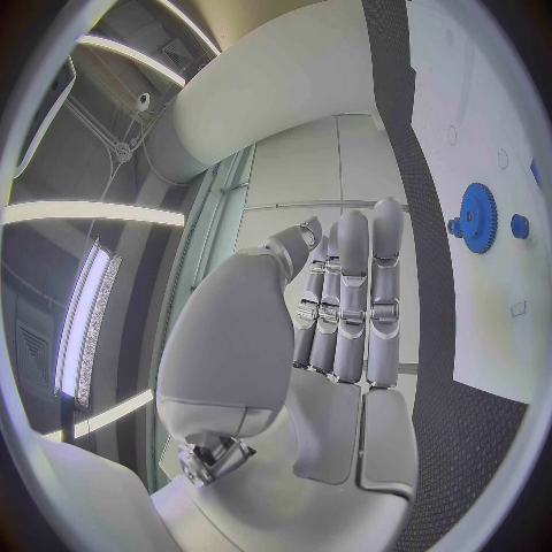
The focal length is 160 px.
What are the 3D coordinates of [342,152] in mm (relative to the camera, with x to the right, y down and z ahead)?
(537, -847, 1107)

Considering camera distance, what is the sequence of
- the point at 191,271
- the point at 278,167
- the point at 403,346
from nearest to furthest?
the point at 403,346
the point at 278,167
the point at 191,271

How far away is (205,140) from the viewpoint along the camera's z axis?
1.159 meters

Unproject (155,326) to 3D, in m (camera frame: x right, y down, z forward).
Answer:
(-1.374, 0.440, 1.401)

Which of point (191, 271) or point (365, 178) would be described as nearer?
point (365, 178)

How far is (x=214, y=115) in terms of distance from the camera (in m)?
0.957

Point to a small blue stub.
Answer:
(519, 225)

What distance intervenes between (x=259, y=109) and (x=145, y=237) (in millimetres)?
1653

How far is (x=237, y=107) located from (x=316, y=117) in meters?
0.622

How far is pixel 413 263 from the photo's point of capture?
807 millimetres

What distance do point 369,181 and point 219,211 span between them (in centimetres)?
181.9

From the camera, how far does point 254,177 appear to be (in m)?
1.405

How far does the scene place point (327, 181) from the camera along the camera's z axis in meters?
1.116

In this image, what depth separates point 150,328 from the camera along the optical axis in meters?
1.428

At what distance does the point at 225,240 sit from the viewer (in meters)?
1.816

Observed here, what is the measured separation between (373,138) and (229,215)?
1.742m

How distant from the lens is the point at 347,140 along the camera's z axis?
110.3cm

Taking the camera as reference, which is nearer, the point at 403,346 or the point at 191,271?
the point at 403,346
